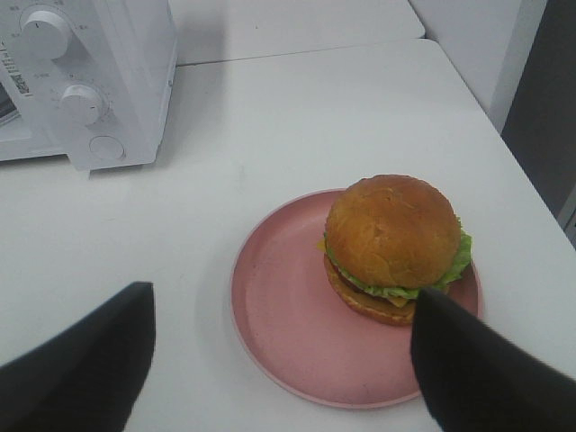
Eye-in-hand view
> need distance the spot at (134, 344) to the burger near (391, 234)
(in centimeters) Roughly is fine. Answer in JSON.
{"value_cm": 24}
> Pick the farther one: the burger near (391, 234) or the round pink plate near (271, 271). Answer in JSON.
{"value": "round pink plate"}
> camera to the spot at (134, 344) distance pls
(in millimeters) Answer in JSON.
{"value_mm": 98}
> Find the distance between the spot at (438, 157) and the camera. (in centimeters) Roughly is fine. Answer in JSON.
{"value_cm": 51}
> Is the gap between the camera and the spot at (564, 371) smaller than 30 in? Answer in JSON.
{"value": true}
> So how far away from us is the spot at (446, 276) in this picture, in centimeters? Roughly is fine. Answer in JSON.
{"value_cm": 34}
